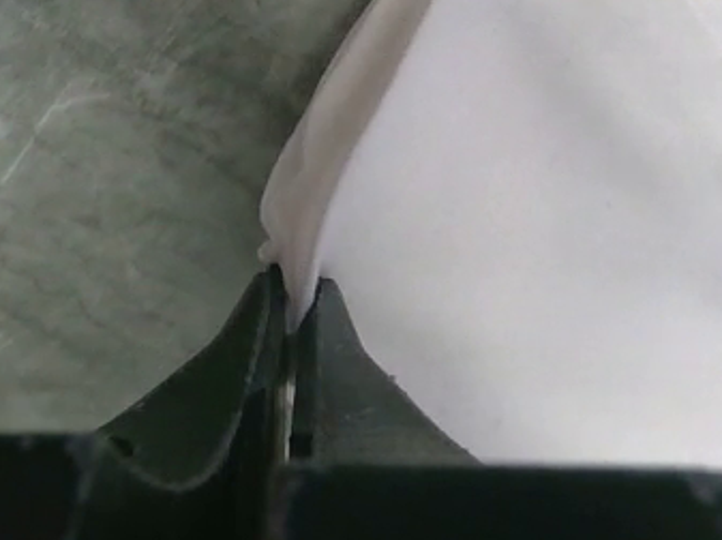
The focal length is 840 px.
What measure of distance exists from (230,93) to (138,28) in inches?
0.84

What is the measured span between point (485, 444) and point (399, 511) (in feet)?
0.632

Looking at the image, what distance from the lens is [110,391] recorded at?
0.608 ft

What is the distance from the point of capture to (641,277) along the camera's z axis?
0.208 m

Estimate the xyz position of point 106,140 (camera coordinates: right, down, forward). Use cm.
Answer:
(-4.9, -2.5, 15.8)

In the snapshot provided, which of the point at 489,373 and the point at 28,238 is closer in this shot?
the point at 28,238

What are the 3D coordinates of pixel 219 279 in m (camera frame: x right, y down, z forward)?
(-0.030, 0.002, 0.180)

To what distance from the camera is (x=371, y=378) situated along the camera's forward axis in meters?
0.098

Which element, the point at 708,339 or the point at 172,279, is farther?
the point at 708,339

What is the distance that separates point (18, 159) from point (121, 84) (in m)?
0.024

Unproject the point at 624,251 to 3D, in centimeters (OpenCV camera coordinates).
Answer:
(6.3, -0.5, 20.2)

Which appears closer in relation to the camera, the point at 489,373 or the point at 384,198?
the point at 384,198

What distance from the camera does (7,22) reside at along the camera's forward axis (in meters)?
0.143

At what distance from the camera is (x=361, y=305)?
190 mm

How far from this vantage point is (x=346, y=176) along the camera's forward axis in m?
0.171

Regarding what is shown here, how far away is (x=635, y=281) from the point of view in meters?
0.208

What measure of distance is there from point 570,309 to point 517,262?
22mm

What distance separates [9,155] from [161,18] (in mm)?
39

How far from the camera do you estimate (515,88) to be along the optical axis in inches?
6.85

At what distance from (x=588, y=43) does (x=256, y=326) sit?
0.100m

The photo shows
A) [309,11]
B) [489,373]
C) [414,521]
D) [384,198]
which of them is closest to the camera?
[414,521]

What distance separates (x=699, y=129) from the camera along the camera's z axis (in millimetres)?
189

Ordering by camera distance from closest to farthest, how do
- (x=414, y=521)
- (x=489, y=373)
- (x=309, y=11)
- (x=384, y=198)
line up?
(x=414, y=521), (x=309, y=11), (x=384, y=198), (x=489, y=373)
